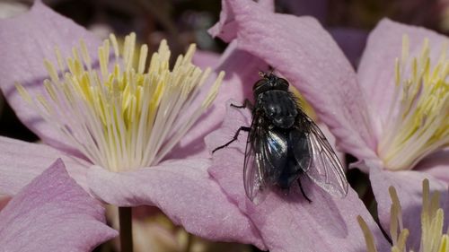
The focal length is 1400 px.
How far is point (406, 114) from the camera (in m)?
0.144
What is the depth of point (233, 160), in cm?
12.5
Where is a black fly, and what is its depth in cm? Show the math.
Position in the image: (285, 144)
Endpoints: (252, 87), (340, 196)
Span in the image = sqrt((340 - 252)**2 + (196 - 87)**2) = 140 px
Actual span ~ 1.3 cm
Distance = focal length * actual span / span in the image = 1400 * 1.3 / 140 = 13.0 cm
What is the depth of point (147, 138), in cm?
13.7
